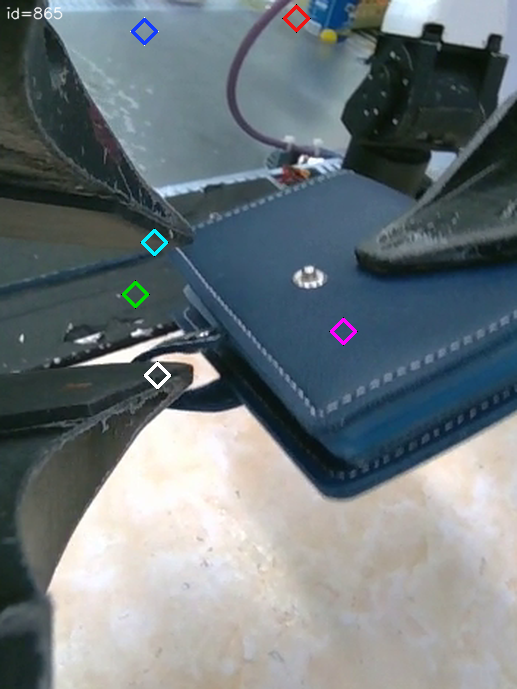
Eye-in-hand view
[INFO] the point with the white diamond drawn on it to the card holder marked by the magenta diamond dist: 43 mm
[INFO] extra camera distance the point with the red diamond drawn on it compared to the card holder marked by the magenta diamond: 683 mm
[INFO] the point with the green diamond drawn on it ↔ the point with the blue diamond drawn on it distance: 447 mm
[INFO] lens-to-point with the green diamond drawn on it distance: 392 mm
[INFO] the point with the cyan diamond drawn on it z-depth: 124 mm
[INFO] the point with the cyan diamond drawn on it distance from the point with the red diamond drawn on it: 814 mm
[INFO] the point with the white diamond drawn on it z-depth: 119 mm
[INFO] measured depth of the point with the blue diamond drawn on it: 698 mm
